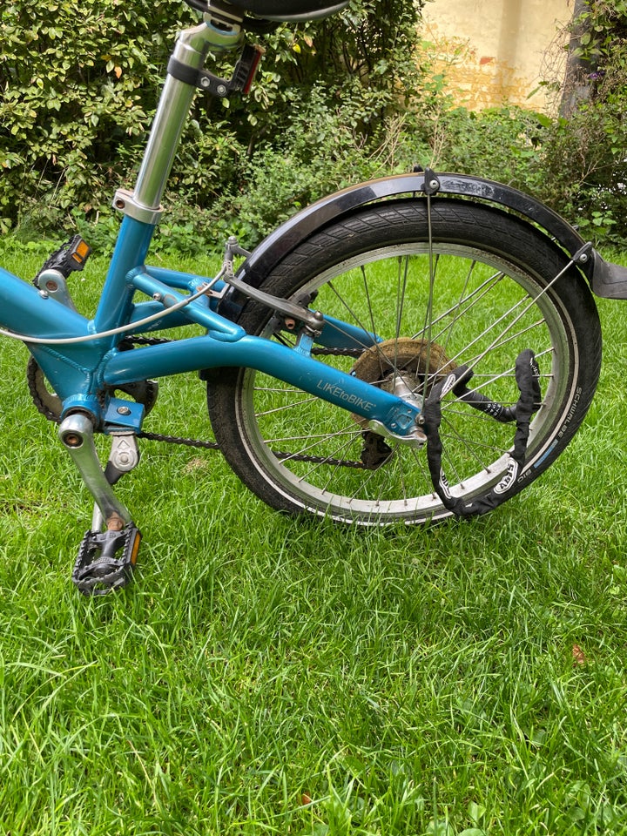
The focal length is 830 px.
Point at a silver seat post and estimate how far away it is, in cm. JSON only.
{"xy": [174, 115], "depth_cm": 99.8}
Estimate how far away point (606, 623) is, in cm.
109.6
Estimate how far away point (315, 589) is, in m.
1.13
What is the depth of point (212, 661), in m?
1.02
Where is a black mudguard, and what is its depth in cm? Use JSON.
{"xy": [415, 187], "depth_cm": 104.9}
